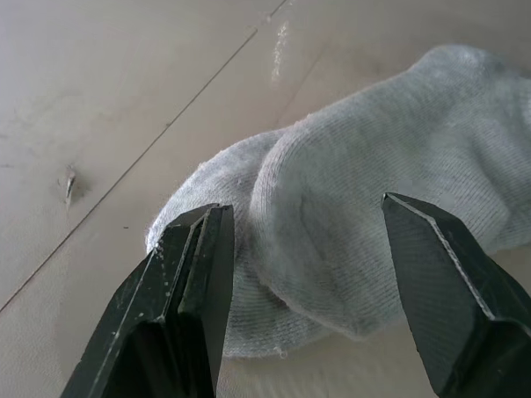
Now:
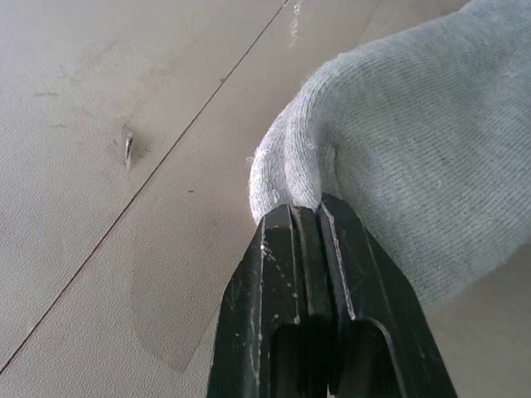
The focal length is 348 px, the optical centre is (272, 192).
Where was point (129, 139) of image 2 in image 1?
[71, 179]
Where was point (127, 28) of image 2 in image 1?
[82, 77]
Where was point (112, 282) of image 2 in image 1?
[40, 314]
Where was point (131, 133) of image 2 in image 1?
[73, 173]
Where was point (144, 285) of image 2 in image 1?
[70, 317]
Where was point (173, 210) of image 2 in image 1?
[106, 245]
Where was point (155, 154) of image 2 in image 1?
[95, 193]
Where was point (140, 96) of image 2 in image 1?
[86, 139]
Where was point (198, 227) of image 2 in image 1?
[128, 261]
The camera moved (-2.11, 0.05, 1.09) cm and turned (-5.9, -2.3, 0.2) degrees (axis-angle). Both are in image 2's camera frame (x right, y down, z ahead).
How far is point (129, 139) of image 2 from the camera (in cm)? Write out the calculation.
In image 1: (71, 179)
Lens distortion: small
Without the rotation = (71, 179) rotated by (5.9, 2.3, -0.2) degrees = (87, 144)
Shift in x = 87 - 129 = -42 px
Pixels from centre = 87 - 272 = -185 px
Depth = (focal length × move right - pixels from centre × move ahead) / shift = (348 × (-2.11) - (-185) × 1.09) / (-42) = (-734.28 - (-201.65)) / (-42) = -532.63 / (-42) = 12.7 cm
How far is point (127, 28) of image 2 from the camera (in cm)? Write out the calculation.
In image 1: (82, 77)
Lens distortion: small
Without the rotation = (82, 77) rotated by (5.9, 2.3, -0.2) degrees = (92, 39)
Shift in x = 92 - 127 = -35 px
Pixels from centre = 92 - 272 = -180 px
Depth = (focal length × move right - pixels from centre × move ahead) / shift = (348 × (-2.11) - (-180) × 1.09) / (-35) = (-734.28 - (-196.2)) / (-35) = -538.08 / (-35) = 15.4 cm
